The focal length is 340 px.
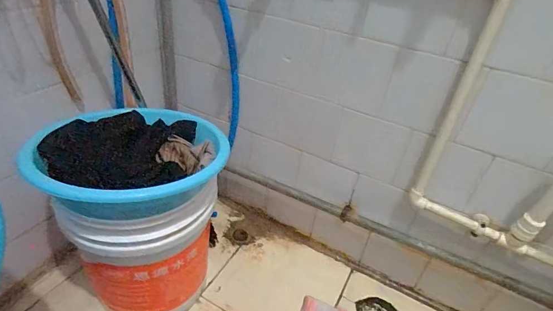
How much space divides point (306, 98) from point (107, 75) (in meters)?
0.471

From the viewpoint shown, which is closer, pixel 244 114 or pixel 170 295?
pixel 170 295

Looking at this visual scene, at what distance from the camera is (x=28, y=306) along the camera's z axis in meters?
0.757

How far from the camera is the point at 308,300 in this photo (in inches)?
13.53

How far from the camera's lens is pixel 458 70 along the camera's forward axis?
0.602 meters

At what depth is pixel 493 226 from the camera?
71.5 cm

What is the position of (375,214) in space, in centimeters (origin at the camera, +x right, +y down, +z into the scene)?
(24.3, 14.5, 84.7)

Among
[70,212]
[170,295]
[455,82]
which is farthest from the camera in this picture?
[170,295]

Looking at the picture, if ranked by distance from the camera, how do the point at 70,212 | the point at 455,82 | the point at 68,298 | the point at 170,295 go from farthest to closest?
the point at 68,298 → the point at 170,295 → the point at 455,82 → the point at 70,212

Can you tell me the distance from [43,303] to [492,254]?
1.014 meters

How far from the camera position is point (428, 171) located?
0.707m

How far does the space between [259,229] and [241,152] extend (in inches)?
9.92

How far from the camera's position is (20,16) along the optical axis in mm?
591

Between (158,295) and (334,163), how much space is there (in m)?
0.494

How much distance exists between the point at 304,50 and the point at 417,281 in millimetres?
653

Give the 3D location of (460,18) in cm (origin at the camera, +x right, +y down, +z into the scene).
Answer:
(29.6, -22.1, 56.8)

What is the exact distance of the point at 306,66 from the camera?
0.761m

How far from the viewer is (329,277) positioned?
92.3cm

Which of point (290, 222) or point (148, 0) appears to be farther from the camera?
point (290, 222)

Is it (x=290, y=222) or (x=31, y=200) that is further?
(x=290, y=222)

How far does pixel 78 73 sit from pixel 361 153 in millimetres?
650

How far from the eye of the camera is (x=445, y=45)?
0.601 meters

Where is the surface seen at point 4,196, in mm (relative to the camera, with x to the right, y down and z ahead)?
(-556, 85, 681)
